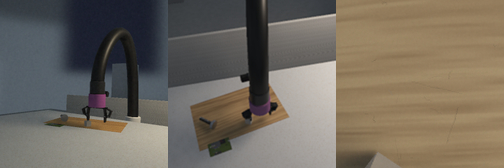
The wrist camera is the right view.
**Depth of the spot at pixel column 380, row 162 from the viewer?**
about 0.153 m

**how far away is the spot at pixel column 409, row 39 from the camera in this shot**
about 0.140 m

**The spot at pixel column 388, row 12 is how far from the camera?**
about 0.137 m

**Camera-to-spot at pixel column 444, row 75 range?**
about 0.144 m

**I want to know how far the spot at pixel column 375, row 144 is from the camera.**
about 0.159 m

